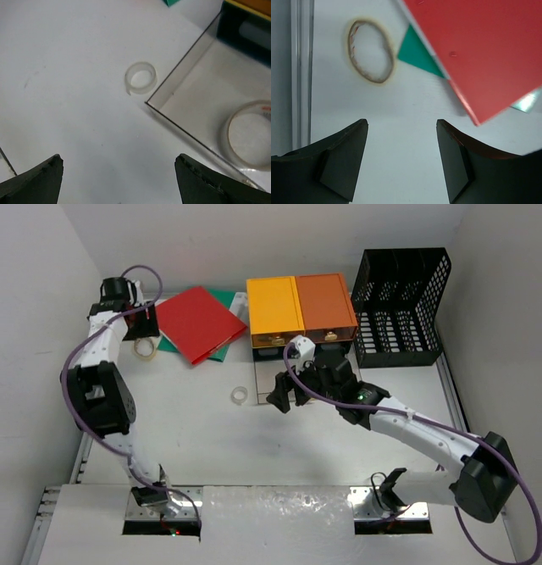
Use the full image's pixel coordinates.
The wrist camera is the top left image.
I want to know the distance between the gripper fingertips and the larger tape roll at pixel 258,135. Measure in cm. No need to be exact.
24 cm

